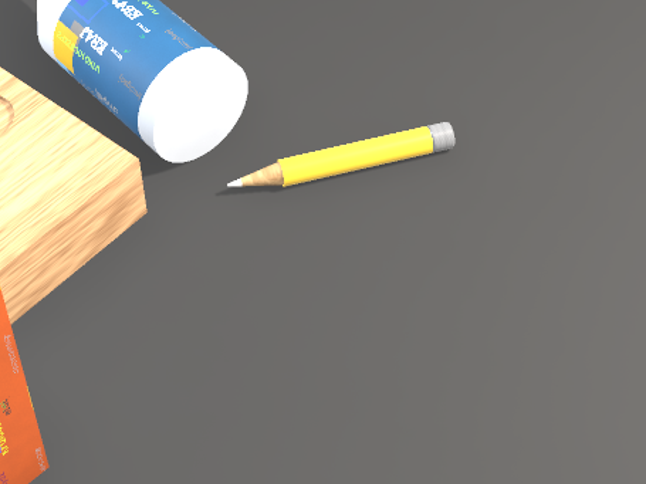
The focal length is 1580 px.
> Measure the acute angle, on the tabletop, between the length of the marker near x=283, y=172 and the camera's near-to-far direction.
75 degrees
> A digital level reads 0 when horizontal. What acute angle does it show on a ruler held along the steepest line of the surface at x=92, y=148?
0 degrees
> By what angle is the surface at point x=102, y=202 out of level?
90 degrees
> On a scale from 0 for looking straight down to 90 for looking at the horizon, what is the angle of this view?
40 degrees
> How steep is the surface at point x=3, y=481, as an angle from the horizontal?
90 degrees
